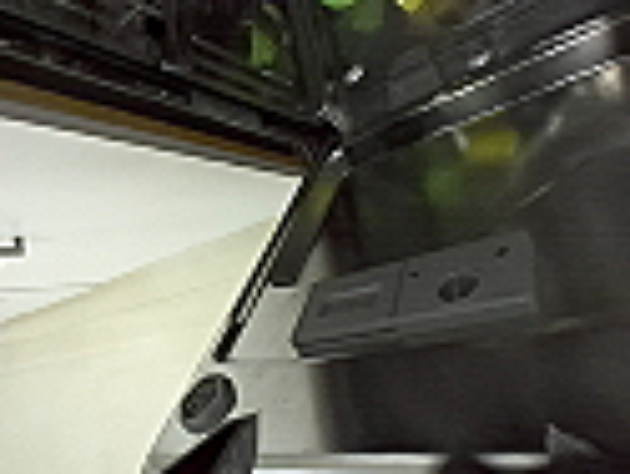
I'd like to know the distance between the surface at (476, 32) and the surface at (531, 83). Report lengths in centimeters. roughly 15.7 centimeters
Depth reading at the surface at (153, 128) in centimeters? roughly 56.4 centimeters
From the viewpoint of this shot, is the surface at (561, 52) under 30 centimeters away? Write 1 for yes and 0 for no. 0
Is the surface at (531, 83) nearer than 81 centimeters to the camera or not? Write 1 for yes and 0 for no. 1
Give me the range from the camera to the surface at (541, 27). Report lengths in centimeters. roughly 61.1 centimeters
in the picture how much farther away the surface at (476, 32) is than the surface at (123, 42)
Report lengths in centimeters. roughly 12.8 centimeters
